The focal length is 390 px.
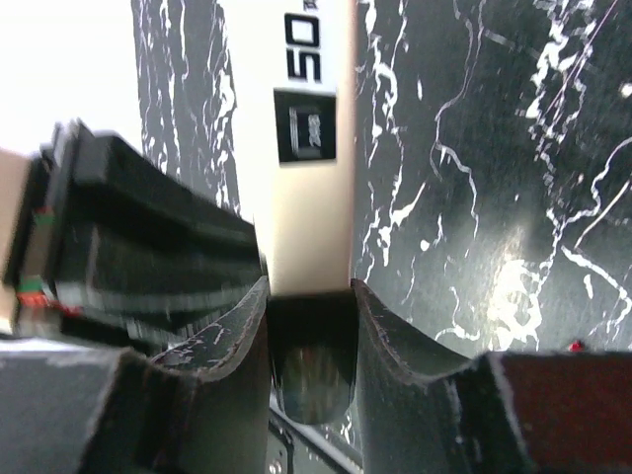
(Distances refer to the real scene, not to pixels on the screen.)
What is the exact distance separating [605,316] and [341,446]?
25.4 centimetres

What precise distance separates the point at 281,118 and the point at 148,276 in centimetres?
7.8

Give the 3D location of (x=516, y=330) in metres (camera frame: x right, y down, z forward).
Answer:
(0.110, 0.050, 0.214)

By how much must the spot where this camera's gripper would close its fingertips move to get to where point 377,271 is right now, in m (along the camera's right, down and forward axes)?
(0.044, 0.002, 0.131)

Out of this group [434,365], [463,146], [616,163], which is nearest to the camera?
[434,365]

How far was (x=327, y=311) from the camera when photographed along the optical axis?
124mm

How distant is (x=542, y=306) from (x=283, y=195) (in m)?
0.167

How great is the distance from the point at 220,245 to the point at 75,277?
0.224 feet

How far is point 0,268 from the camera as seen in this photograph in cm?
11.6

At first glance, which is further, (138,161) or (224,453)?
(138,161)

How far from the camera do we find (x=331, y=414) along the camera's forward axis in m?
0.135

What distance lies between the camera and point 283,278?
118 millimetres

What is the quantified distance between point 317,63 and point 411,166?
163 millimetres

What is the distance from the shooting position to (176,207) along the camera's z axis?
15.7 cm

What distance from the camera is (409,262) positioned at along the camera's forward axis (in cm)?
25.9

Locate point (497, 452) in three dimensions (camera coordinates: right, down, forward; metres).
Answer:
(0.018, 0.022, 0.039)

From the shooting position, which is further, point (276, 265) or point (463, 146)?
point (463, 146)

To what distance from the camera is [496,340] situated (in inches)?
8.83

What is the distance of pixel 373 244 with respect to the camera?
279 mm

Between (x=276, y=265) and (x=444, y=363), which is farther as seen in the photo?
(x=276, y=265)

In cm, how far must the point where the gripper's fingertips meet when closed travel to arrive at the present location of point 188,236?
6.1

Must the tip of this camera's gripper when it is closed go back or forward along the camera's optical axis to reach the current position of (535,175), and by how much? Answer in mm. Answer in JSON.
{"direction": "forward", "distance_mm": 45}

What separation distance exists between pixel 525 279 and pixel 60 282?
210 mm

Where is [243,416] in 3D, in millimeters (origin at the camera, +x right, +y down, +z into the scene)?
(-17, 39, 85)

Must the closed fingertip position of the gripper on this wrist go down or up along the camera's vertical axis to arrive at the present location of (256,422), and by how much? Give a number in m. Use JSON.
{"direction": "down", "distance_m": 0.029}

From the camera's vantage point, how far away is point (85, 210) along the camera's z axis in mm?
133

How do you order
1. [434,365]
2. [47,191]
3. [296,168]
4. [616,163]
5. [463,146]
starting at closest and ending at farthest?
[434,365] → [296,168] → [47,191] → [616,163] → [463,146]
